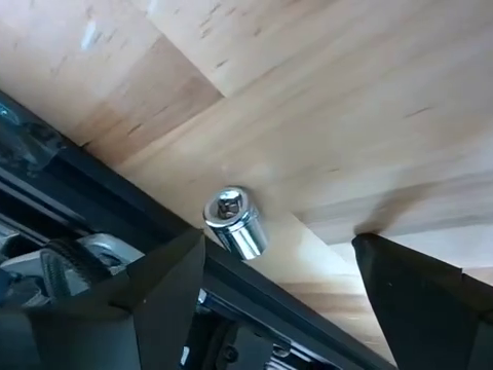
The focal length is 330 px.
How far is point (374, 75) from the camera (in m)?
0.056
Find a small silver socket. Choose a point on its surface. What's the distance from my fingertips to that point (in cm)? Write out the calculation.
Where the fingertips would meet: at (283, 246), depth ~ 11.0 cm
Small silver socket: at (233, 218), depth ~ 9.5 cm
Forward = object depth - fingertip depth = 9.5 - 11.0 = -1.5 cm
Right of the fingertips ~ -1.5 cm
Down from the fingertips ~ -1.0 cm
Straight-line distance = sqrt(forward**2 + right**2 + down**2) = sqrt((-1.5)**2 + (-1.5)**2 + (-1.0)**2) = 2.3 cm
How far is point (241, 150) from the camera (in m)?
0.082
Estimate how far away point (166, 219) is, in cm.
11.8
